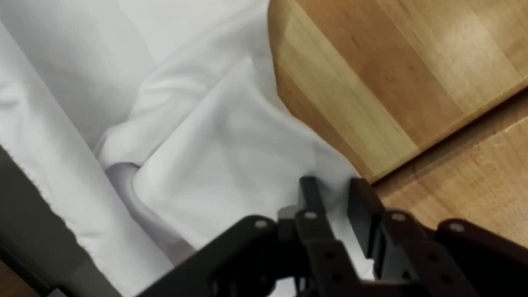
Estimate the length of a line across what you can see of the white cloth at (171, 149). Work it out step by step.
Physical span ≈ 16.5 cm
Edge pixels: (5, 149), (333, 149)
Apparent span = 333 − 5 = 328 px
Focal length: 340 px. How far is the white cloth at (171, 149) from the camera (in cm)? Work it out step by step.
Depth = focal length × physical span ÷ apparent span = 340 × 16.5 ÷ 328 = 17.1 cm
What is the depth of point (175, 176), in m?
0.18
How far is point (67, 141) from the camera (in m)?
0.17
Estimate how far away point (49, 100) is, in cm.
16.2
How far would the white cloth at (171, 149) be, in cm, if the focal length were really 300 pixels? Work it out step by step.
Depth = focal length × physical span ÷ apparent span = 300 × 16.5 ÷ 328 = 15.1 cm
